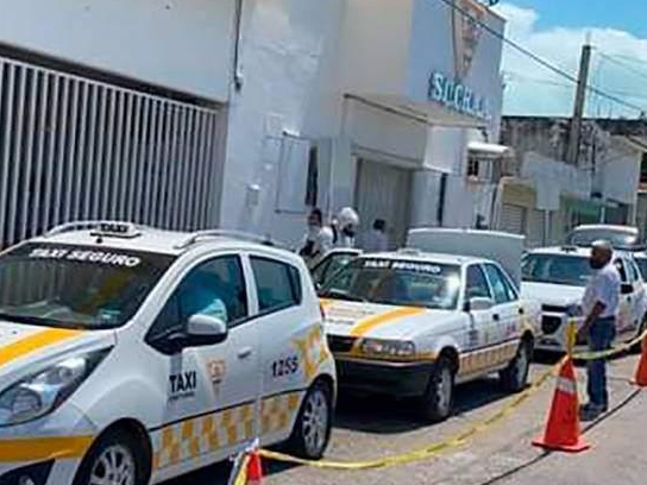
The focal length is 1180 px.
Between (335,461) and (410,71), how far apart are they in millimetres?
10778

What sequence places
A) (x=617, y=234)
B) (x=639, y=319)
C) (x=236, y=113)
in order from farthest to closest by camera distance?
(x=617, y=234), (x=639, y=319), (x=236, y=113)

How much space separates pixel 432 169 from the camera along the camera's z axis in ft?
76.5

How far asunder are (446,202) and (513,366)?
1141 centimetres

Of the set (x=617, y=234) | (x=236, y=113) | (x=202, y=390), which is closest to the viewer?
(x=202, y=390)

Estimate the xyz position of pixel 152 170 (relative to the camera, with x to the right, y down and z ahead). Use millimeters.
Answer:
(-2087, -880, 14396)

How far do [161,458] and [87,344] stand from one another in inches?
32.8

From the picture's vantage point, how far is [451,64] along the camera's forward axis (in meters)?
20.4

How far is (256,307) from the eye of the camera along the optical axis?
774 cm

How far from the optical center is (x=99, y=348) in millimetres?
6275

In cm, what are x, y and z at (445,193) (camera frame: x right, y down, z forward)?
(250, -101, 2414)

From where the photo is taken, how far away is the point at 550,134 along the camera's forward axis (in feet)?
123

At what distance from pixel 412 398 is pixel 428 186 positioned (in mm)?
12677

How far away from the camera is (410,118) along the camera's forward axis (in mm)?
21863

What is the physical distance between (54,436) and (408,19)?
13702mm

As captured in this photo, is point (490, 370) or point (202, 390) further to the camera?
point (490, 370)

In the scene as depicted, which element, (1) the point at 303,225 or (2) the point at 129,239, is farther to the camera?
(1) the point at 303,225

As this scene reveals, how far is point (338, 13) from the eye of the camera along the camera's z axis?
731 inches

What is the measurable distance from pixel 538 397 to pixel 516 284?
2.14 m

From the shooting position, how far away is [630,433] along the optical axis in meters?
11.2

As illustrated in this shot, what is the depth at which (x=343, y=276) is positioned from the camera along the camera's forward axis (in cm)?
1219

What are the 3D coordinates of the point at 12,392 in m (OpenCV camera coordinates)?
(-1.54, 0.75, 5.85)

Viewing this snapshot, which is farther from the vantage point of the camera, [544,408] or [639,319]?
[639,319]
